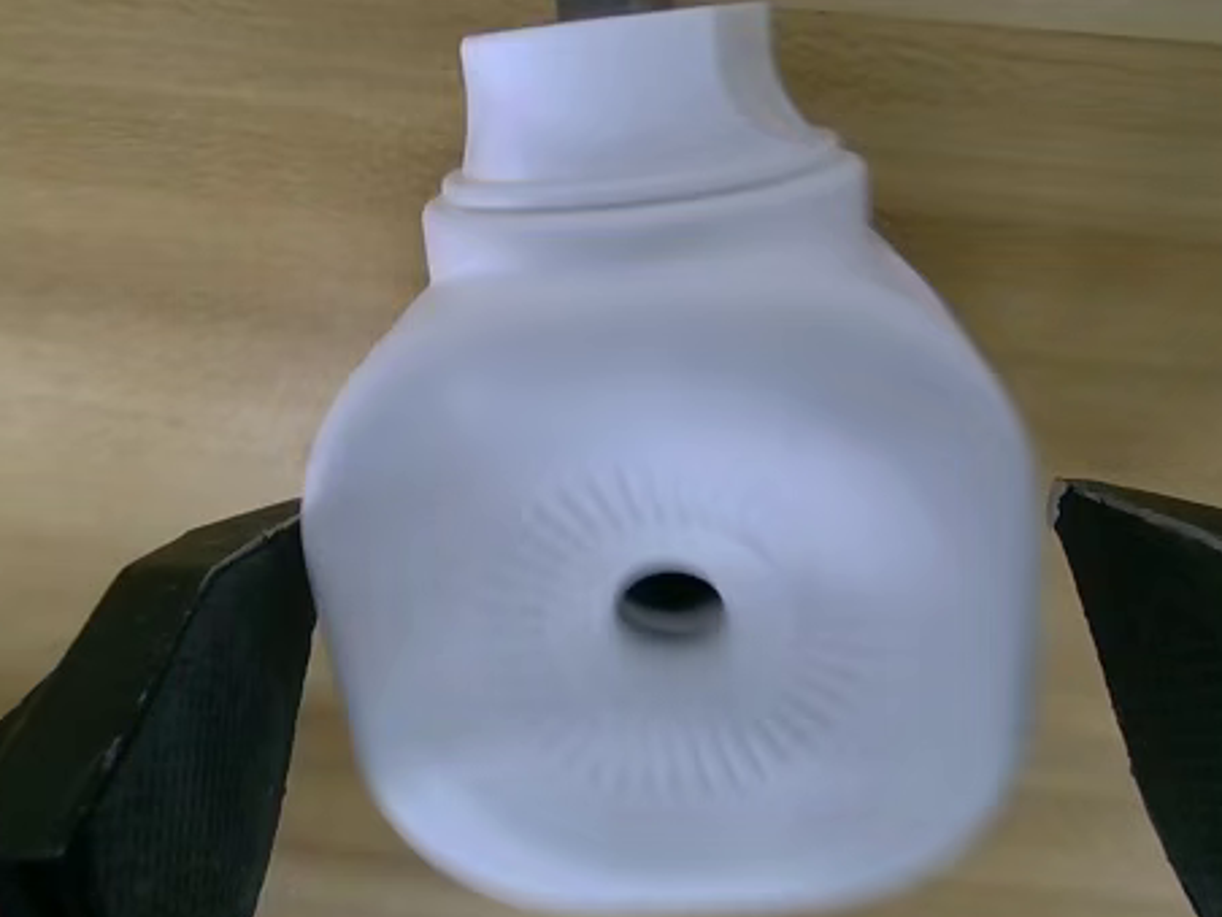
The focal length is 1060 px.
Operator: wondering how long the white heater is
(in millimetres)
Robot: 76 mm.
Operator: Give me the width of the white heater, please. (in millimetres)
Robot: 47 mm.
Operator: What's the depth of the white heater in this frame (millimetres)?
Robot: 86 mm.
